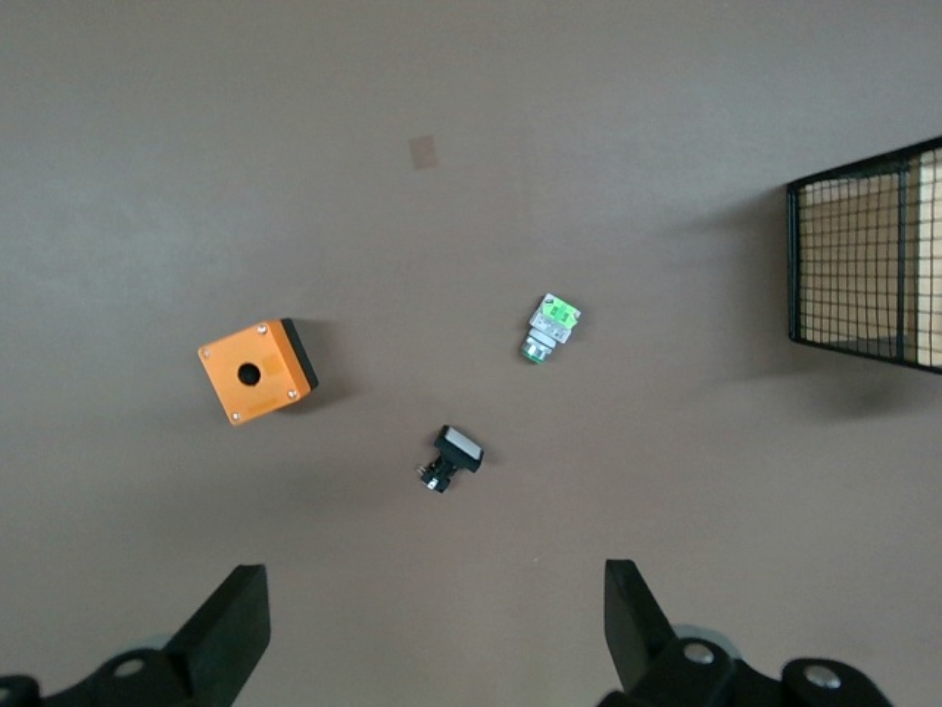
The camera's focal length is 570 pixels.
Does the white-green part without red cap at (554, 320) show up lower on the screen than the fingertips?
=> No.
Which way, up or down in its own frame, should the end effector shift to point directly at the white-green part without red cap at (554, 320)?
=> It's up in the gripper's frame.
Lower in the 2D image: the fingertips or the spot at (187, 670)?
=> In the 2D image, the spot at (187, 670) appears lower than the fingertips.
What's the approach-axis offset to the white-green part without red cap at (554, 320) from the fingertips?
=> 15.2 in more.
